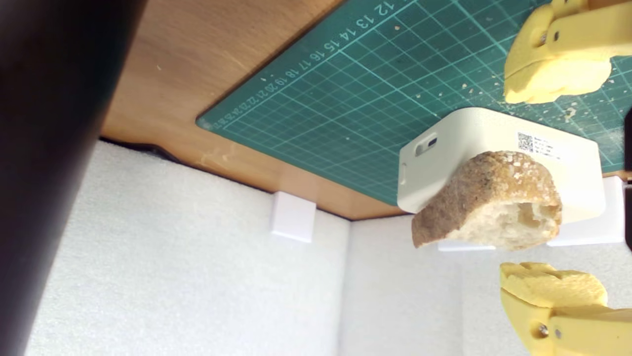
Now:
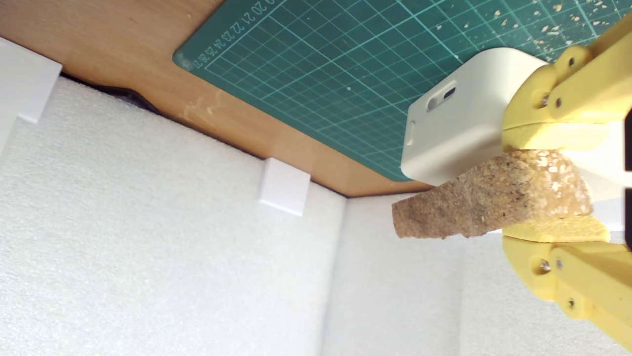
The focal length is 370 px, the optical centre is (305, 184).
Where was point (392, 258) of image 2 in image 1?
[397, 276]
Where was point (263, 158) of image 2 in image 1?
[272, 192]
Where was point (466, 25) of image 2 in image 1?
[440, 94]
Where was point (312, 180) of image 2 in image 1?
[317, 208]
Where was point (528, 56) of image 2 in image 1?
[494, 111]
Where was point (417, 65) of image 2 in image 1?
[403, 121]
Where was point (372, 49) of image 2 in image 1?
[365, 111]
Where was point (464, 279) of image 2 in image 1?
[463, 292]
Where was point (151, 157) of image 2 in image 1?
[174, 202]
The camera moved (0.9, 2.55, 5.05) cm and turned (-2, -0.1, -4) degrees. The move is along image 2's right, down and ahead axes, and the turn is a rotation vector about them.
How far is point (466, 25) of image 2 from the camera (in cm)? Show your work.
Same point in image 1: (440, 94)
Lens distortion: small
With the camera's turn undone = (440, 94) rotated by (2, 0.1, 4) degrees = (448, 90)
Disparity in y = 90 − 25 = 65 px
Pixels from centre = 90 − 184 = -94 px
Depth = (focal length × move down − pixels from centre × move ahead) ÷ disparity = (370 × 2.55 − (-94) × 5.05) ÷ 65 = (943.5 − (-474.7)) ÷ 65 = 1418.2 ÷ 65 = 21.8 cm
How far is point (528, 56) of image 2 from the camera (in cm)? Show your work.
Same point in image 1: (494, 111)
Lens distortion: small
With the camera's turn undone = (494, 111) rotated by (2, 0.1, 4) degrees = (501, 111)
Disparity in y = 111 − 56 = 55 px
Pixels from centre = 111 − 184 = -73 px
Depth = (focal length × move down − pixels from centre × move ahead) ÷ disparity = (370 × 2.55 − (-73) × 5.05) ÷ 55 = (943.5 − (-368.65)) ÷ 55 = 1312.15 ÷ 55 = 23.9 cm
